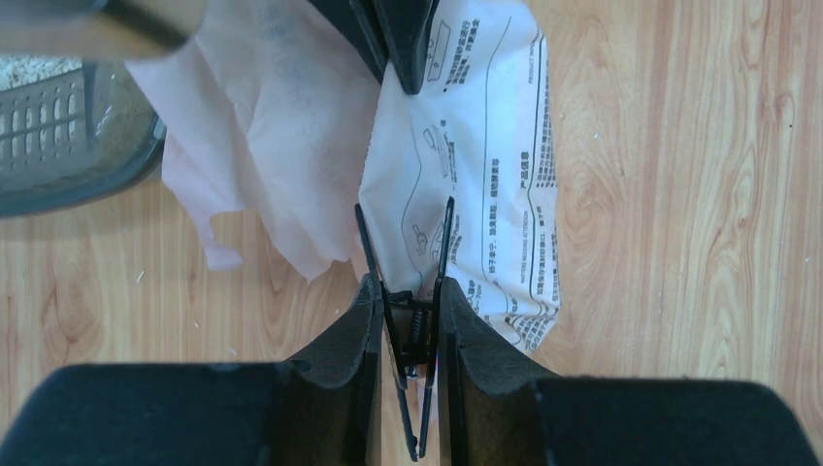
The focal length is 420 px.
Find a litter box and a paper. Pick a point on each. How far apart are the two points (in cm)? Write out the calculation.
Litter box: at (81, 126), depth ≈ 23.6 cm
Paper: at (461, 136), depth ≈ 19.1 cm
Gap across the image ≈ 21.2 cm
Depth gap = 23.6 - 19.1 = 4.5 cm
Straight-line distance = sqrt(gap across the image^2 + depth gap^2) = sqrt(21.2^2 + 4.5^2) = 21.7 cm
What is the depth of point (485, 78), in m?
0.189
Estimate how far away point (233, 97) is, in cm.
17.1
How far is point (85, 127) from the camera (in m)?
0.228
